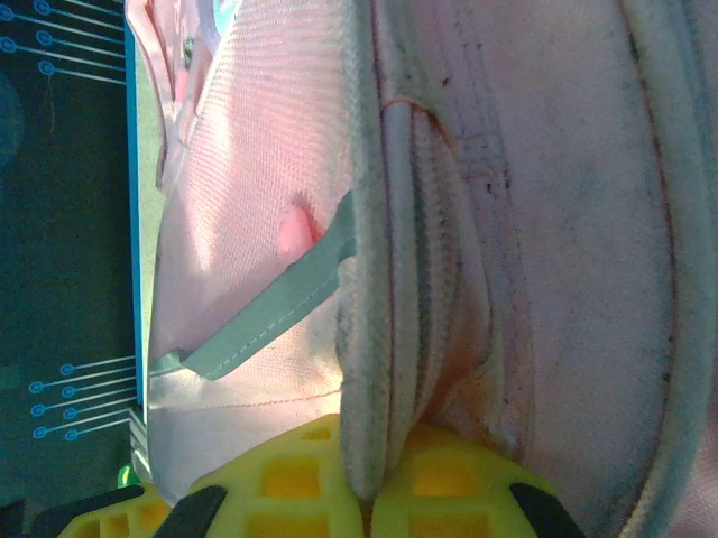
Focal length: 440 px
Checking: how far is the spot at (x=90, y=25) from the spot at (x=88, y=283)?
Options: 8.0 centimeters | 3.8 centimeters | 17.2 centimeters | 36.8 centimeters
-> 36.8 centimeters
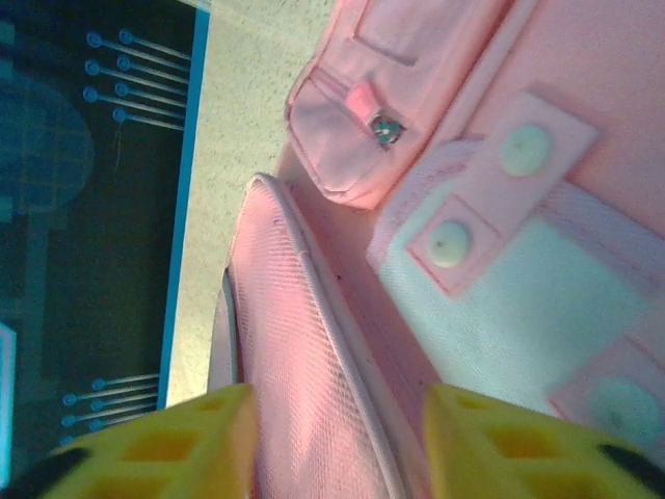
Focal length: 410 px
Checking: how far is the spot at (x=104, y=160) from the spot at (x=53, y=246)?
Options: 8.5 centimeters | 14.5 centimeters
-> 14.5 centimeters
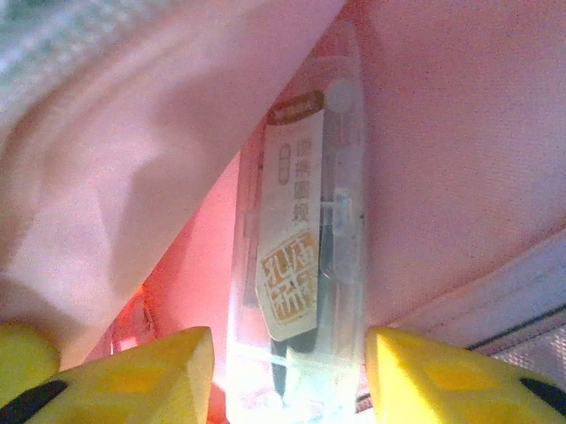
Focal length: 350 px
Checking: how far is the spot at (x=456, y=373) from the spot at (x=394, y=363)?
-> 1.2 centimeters.
